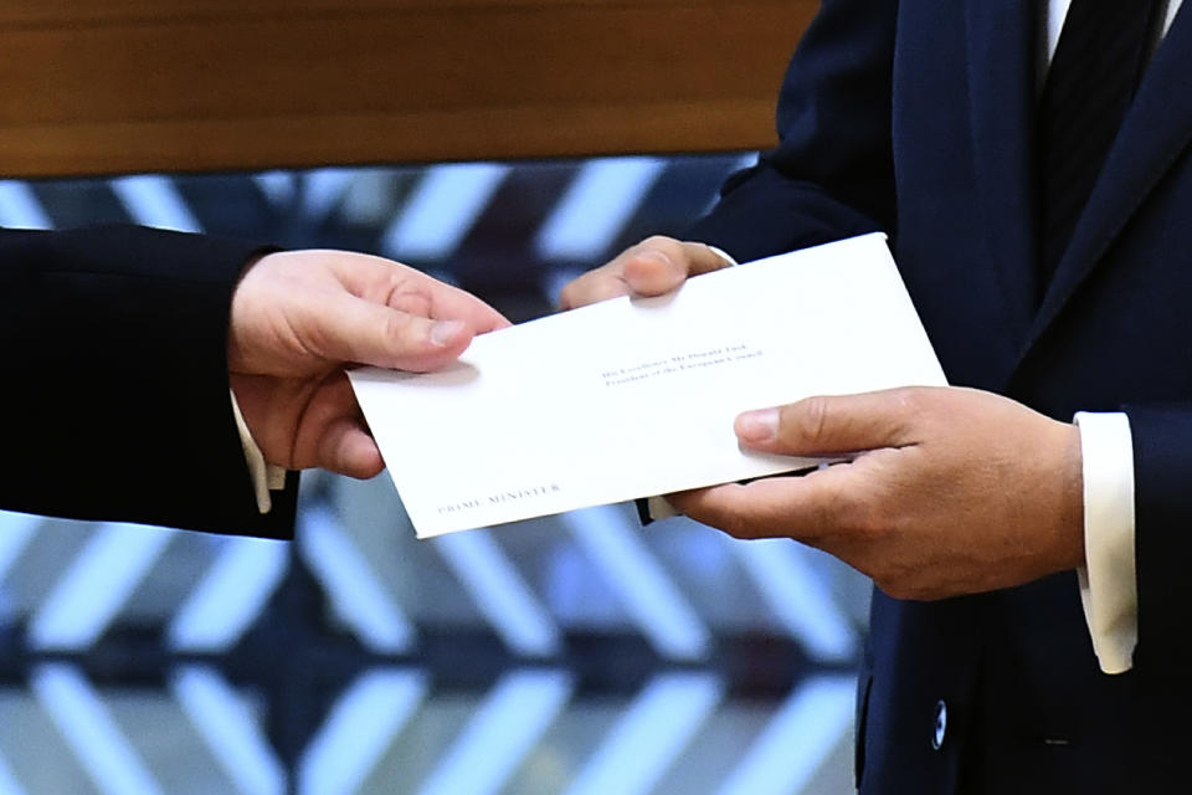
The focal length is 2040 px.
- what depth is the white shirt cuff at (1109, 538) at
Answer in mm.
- 786 mm
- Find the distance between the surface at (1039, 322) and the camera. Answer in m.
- 0.834 m
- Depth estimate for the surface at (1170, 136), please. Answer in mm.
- 794 mm
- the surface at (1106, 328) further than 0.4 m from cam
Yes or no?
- Yes
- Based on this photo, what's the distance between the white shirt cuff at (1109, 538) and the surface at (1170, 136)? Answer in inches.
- 6.3 in
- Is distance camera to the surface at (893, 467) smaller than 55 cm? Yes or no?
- No
